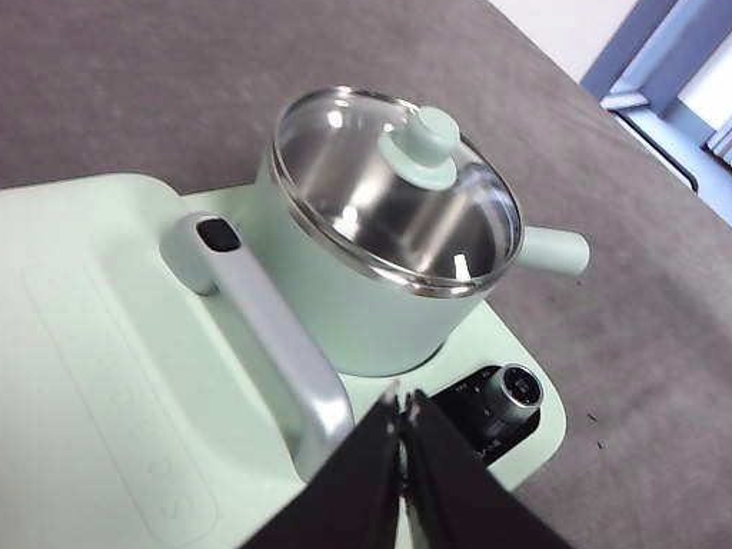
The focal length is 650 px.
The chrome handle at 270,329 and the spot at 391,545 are 18.7 cm apart.
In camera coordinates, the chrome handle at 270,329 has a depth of 28.9 cm.
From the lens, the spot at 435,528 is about 8.6 cm away.
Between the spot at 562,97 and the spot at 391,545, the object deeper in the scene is the spot at 562,97.
